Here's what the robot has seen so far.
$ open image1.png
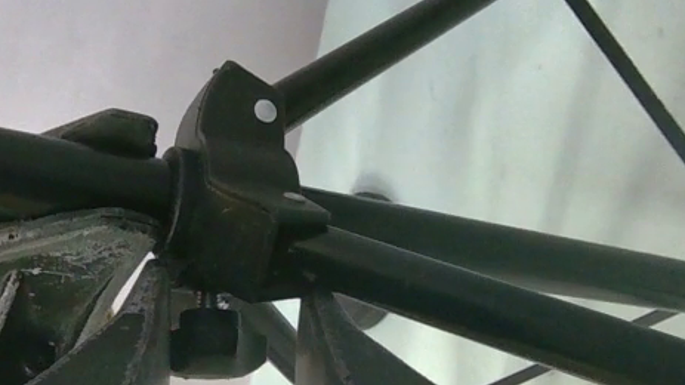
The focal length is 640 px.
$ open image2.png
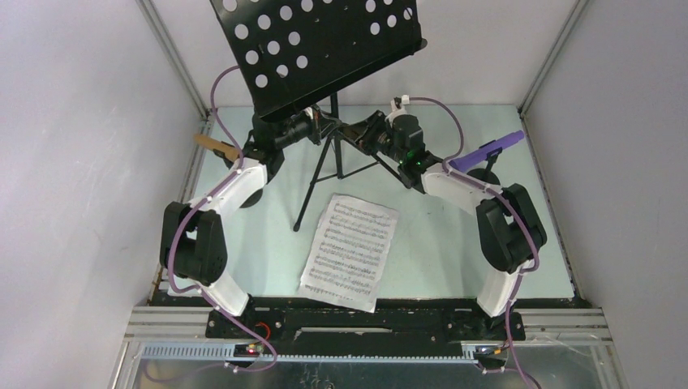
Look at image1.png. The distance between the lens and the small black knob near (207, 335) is 14.0cm.
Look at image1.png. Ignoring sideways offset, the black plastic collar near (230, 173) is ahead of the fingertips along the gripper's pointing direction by 1.8cm.
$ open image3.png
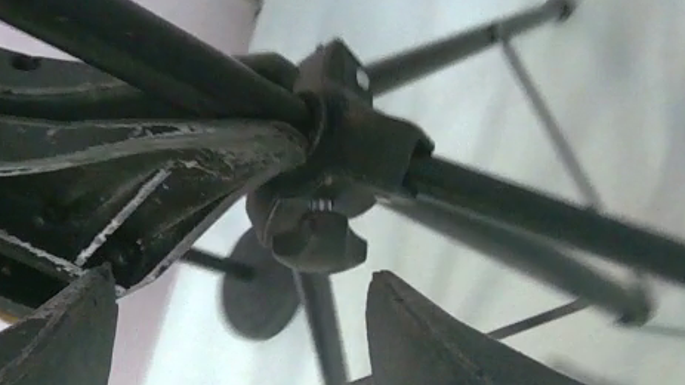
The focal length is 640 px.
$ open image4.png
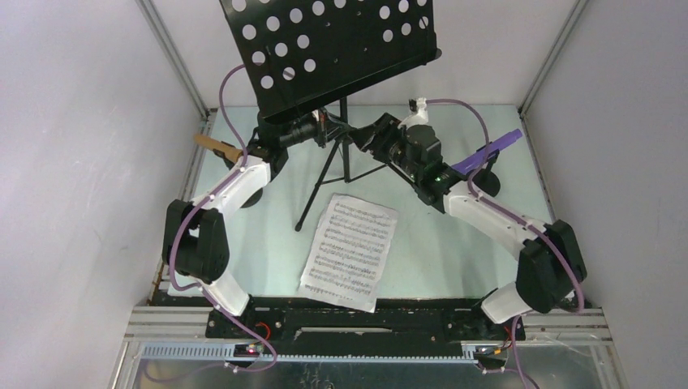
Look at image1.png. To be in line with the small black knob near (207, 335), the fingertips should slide 0.7cm to the left.
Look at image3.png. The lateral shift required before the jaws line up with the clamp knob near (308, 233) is 2.0cm to the right.
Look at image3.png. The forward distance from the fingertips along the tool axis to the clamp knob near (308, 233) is 3.3cm.
